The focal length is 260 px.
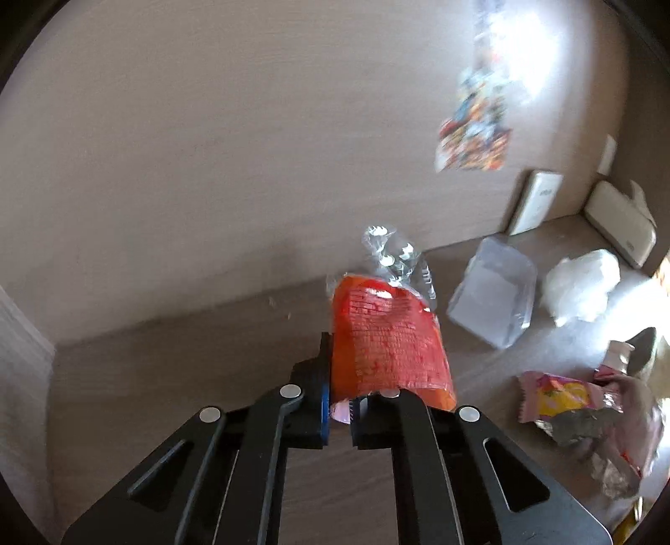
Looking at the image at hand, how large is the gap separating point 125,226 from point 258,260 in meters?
0.09

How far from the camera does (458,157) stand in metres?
0.16

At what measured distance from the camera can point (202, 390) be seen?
5.35 inches

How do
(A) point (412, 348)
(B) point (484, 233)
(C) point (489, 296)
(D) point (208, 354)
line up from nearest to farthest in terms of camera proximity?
(A) point (412, 348) < (D) point (208, 354) < (C) point (489, 296) < (B) point (484, 233)

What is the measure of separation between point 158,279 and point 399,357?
0.514 feet

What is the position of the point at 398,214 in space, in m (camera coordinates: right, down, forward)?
(0.047, -0.049, 0.183)

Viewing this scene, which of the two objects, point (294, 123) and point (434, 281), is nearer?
point (294, 123)

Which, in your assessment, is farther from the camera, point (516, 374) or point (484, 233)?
point (484, 233)

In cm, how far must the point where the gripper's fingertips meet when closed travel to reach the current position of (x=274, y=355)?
4.7

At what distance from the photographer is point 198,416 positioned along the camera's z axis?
2.53 inches

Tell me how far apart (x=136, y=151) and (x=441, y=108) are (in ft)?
0.59

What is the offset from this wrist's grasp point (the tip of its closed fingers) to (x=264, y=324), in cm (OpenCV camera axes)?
(-4.7, -0.5, 4.2)

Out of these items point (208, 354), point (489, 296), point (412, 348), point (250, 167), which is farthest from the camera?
point (489, 296)

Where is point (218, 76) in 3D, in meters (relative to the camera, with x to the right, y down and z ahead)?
(-0.053, -0.093, 0.082)

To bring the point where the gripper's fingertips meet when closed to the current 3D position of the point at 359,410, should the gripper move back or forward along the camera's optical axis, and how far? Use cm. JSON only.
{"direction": "back", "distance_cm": 5.6}

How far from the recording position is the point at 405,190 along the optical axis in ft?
0.56

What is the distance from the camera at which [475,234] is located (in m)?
0.24

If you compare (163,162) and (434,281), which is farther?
(434,281)

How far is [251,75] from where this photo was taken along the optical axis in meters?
0.09

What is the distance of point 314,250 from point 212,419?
13.5 cm

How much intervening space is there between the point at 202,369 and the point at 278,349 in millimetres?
54

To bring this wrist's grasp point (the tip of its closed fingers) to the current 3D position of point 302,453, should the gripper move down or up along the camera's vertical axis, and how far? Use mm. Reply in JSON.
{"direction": "down", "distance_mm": 57}

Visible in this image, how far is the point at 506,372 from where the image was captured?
14.2cm

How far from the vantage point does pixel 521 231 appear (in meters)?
0.25

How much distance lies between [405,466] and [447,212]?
19.8 centimetres

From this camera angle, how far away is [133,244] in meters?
0.12

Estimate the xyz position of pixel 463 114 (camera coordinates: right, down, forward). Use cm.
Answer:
(9.0, -11.5, 13.5)
